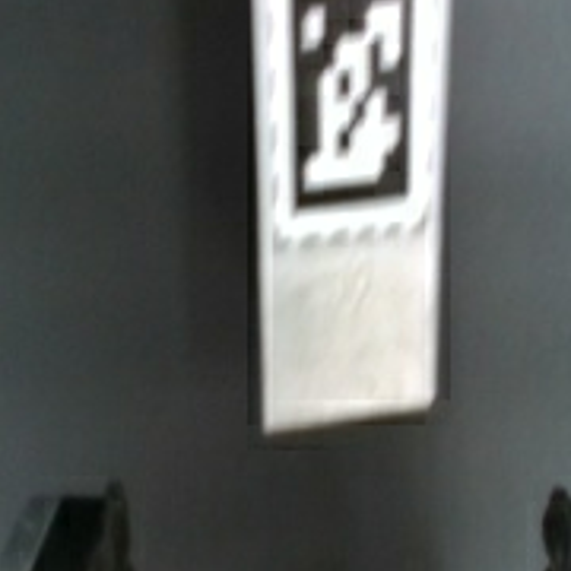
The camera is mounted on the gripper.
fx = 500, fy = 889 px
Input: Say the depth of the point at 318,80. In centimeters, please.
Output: Somewhere near 7.7 cm.
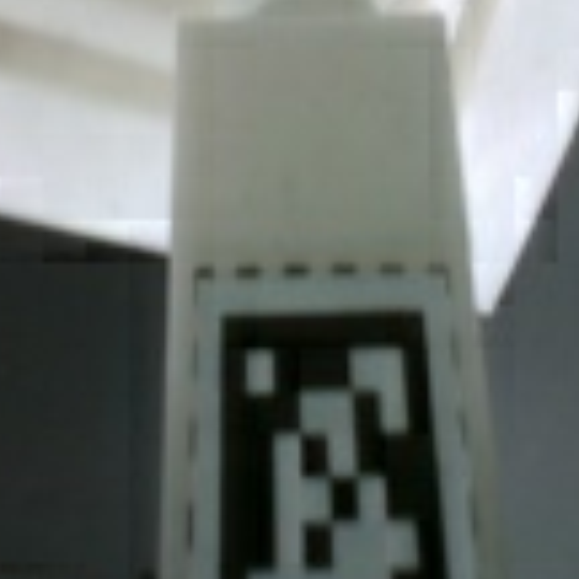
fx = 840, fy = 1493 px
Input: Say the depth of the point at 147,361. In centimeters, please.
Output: Somewhere near 22.6 cm.
